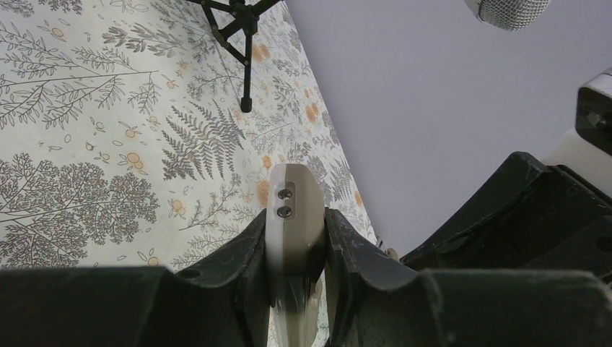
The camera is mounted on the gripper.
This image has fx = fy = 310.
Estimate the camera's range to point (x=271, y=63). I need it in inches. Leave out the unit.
23.0
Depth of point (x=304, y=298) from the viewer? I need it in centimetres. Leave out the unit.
11.7
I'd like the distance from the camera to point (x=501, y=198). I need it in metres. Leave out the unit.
0.180
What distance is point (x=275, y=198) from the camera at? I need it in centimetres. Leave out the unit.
12.0
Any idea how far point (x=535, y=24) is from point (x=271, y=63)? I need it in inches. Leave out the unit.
19.9
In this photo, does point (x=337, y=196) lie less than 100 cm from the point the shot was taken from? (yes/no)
yes
